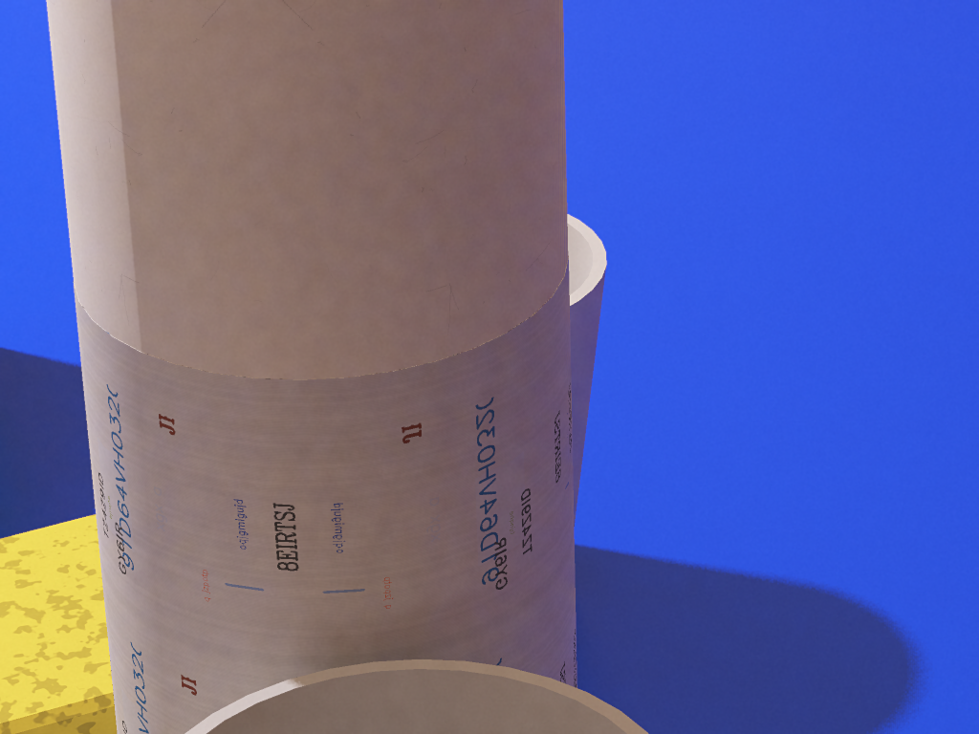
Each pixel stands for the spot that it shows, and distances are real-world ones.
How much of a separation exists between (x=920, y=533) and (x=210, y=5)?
12.87 inches

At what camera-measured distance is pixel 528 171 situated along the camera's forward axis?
586mm

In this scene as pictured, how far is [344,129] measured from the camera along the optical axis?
0.56m

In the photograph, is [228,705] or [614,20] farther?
[614,20]

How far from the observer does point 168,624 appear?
0.62 meters

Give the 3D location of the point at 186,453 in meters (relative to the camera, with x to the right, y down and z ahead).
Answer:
(-0.052, 0.015, 0.596)

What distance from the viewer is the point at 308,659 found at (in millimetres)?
610

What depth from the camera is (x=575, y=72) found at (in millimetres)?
1067

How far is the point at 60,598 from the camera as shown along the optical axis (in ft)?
2.42

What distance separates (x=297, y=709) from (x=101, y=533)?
5.8 centimetres

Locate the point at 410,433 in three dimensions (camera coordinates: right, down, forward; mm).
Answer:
(-13, 11, 591)

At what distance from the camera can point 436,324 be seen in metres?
0.58

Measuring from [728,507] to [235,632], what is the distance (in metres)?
0.25

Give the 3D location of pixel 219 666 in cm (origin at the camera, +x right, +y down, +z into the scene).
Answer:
(-4.8, 5.3, 61.6)

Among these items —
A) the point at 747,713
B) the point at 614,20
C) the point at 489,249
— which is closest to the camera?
the point at 489,249

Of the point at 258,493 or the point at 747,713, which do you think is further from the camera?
the point at 747,713

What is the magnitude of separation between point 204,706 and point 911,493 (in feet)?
0.89

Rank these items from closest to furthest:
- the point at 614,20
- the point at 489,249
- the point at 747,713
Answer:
1. the point at 489,249
2. the point at 747,713
3. the point at 614,20

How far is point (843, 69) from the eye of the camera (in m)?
1.06

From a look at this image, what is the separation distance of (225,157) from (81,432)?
0.33m

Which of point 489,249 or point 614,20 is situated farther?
point 614,20

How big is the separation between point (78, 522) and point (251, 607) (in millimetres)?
165

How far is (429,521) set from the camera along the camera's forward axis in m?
0.60
